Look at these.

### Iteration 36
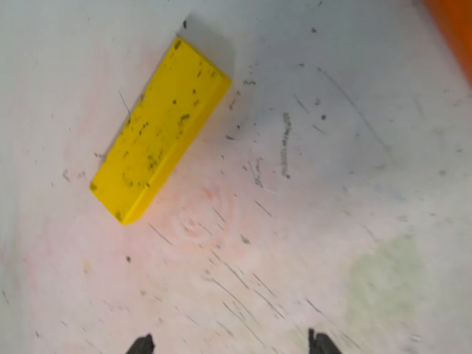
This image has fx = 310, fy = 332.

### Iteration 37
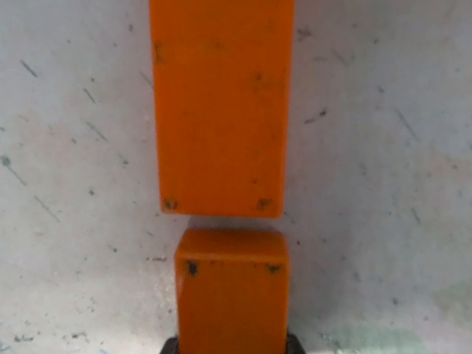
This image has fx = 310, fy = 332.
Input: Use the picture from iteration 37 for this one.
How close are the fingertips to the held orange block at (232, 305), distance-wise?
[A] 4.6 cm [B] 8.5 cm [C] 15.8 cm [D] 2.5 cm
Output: D
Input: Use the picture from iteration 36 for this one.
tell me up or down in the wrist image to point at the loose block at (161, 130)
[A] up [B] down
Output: A
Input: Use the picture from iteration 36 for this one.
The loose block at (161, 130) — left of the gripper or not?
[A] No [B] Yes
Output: B
